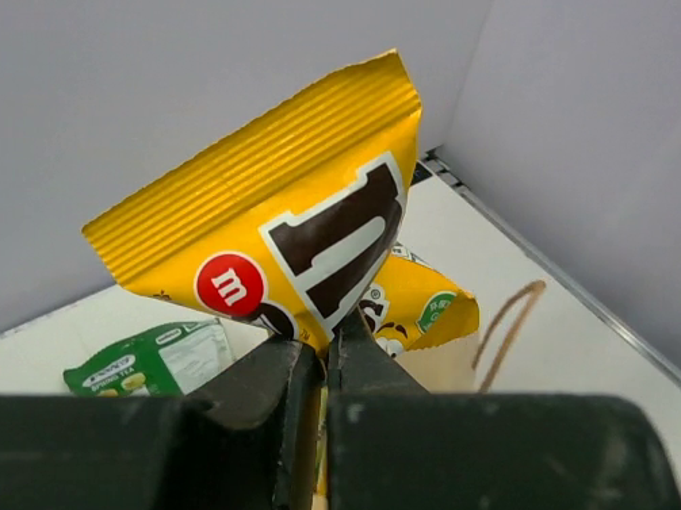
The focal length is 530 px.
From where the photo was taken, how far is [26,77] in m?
0.347

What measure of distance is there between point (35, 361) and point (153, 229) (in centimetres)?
44.6

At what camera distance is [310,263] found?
3.98 inches

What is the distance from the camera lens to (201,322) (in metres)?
0.478

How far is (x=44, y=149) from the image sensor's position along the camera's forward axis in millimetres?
389

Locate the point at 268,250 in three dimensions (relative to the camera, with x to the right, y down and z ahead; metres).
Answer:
(-0.013, -0.001, 0.098)

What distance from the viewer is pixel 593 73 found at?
52.5 centimetres

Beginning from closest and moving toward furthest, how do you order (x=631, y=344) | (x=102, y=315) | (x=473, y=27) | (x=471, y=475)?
(x=471, y=475), (x=102, y=315), (x=631, y=344), (x=473, y=27)

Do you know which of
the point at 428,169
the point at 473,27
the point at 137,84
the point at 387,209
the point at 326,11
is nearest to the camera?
the point at 387,209

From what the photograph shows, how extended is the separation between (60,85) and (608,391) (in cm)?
53.9

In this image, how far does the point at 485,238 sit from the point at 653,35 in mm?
263

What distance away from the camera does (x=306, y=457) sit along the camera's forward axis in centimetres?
9.9

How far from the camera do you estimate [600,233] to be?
0.588 metres

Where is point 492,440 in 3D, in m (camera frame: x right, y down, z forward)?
(0.009, 0.011, 0.032)

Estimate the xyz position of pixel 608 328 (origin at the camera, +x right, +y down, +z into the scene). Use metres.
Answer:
(0.287, 0.078, 0.562)

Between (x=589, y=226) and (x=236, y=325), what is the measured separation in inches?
15.91

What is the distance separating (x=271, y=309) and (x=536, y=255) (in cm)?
58.0

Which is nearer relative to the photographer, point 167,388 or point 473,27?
point 167,388

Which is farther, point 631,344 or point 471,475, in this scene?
point 631,344

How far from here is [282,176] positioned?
0.314 feet

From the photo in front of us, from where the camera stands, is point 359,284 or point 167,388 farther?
point 167,388

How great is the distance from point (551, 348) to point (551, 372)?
2.9 centimetres

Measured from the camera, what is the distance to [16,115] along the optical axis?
0.360 metres
